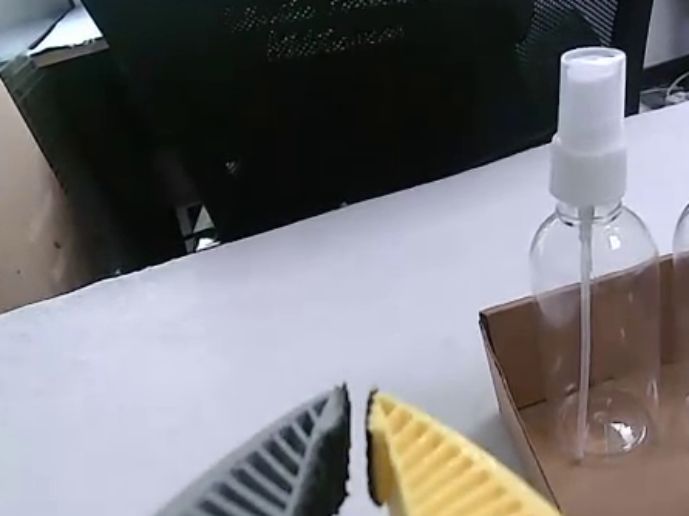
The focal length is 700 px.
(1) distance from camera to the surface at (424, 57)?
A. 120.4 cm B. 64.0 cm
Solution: B
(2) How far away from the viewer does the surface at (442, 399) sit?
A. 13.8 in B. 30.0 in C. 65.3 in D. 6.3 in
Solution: A
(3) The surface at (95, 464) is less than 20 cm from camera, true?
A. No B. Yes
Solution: A
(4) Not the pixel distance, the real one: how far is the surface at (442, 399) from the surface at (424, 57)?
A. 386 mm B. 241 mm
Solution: A
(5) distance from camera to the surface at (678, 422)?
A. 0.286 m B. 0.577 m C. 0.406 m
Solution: A
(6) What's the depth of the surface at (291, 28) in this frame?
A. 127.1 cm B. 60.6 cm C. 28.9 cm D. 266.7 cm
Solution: B
